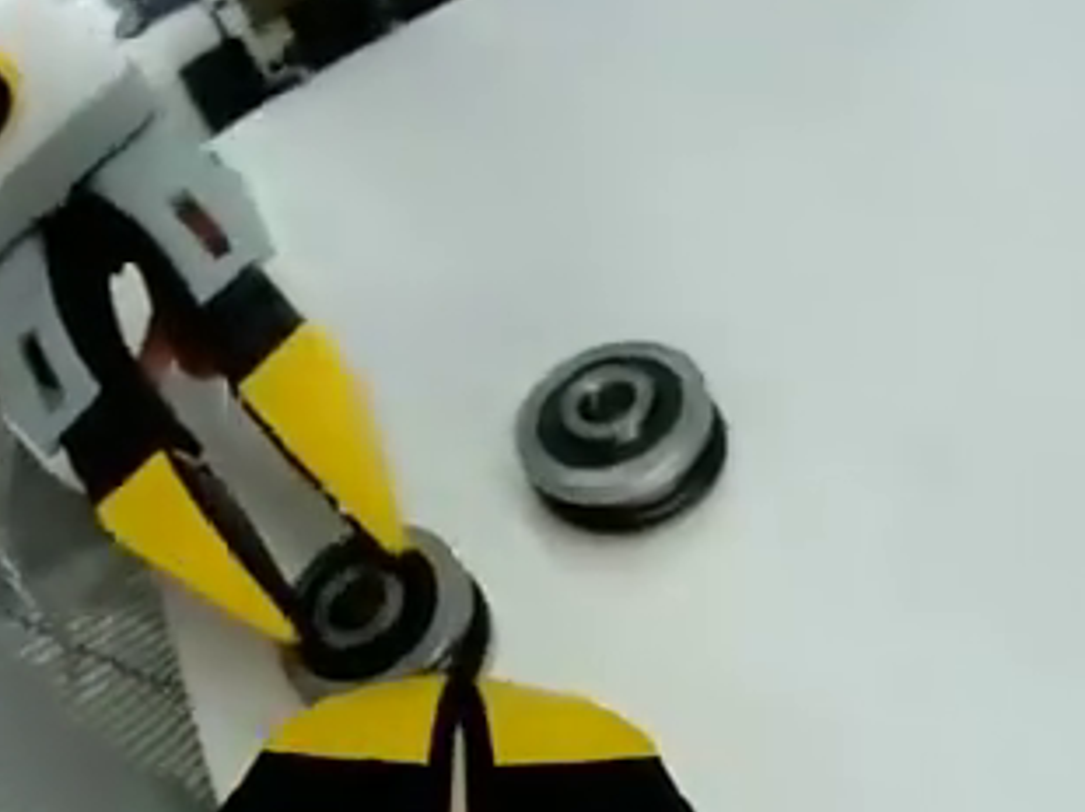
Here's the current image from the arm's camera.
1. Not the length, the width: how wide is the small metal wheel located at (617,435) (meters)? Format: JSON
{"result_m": 0.039}
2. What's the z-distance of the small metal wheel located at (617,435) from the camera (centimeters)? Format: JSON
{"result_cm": 14.1}
